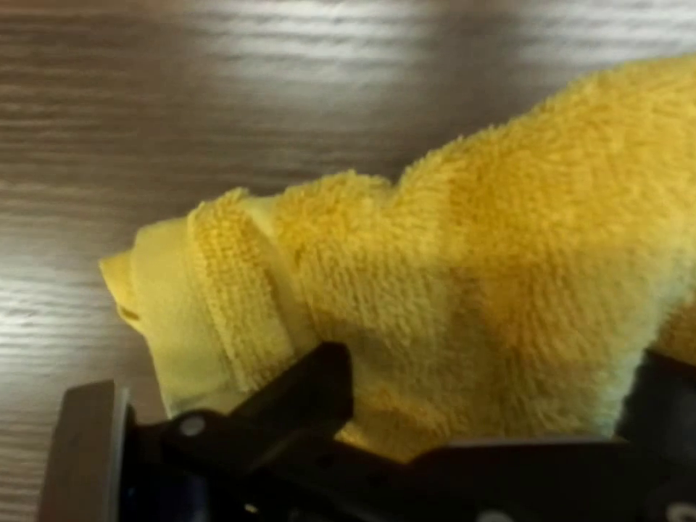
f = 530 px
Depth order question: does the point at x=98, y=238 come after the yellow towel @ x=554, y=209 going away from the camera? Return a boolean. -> true
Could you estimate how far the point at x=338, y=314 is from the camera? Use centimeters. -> Approximately 12.9 centimeters.
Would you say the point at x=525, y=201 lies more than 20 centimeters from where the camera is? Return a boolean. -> false
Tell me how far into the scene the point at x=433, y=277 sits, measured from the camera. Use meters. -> Depth: 0.120 meters.
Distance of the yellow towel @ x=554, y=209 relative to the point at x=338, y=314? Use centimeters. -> The distance is about 5.5 centimeters.
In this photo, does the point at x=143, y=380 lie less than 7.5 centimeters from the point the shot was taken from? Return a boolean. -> false
